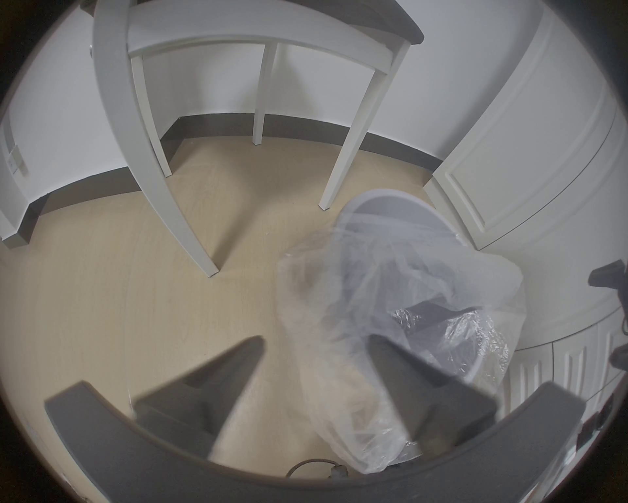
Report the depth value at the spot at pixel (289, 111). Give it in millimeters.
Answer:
It's about 513 millimeters away.
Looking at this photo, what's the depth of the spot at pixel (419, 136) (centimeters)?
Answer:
It's roughly 65.9 centimeters from the lens.
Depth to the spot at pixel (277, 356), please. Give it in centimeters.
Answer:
Depth: 28.2 centimeters.
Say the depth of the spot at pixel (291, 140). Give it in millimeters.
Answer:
The spot at pixel (291, 140) sits about 603 millimeters away.
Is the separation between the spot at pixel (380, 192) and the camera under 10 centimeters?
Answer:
no
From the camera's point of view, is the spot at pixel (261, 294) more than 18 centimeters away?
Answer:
yes
